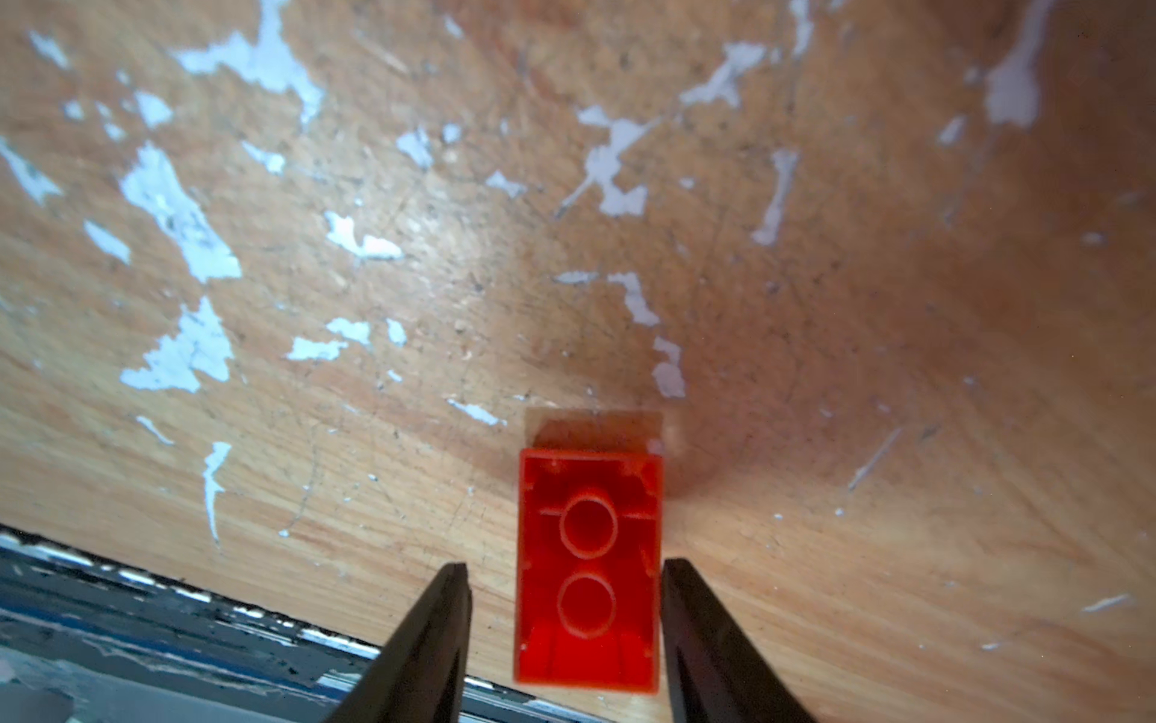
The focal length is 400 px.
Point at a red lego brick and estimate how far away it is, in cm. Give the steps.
Location: (587, 495)
Endpoints: (518, 568), (660, 573)
Apparent size = √((660 - 518)² + (573 - 568)²) = 142 px
Real size ≈ 3.2 cm
Distance from the camera = focal length · real size / apparent size = 400 · 3.2 / 142 = 9.0 cm
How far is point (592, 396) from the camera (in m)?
0.09
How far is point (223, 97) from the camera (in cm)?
6.5
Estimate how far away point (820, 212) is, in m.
0.07
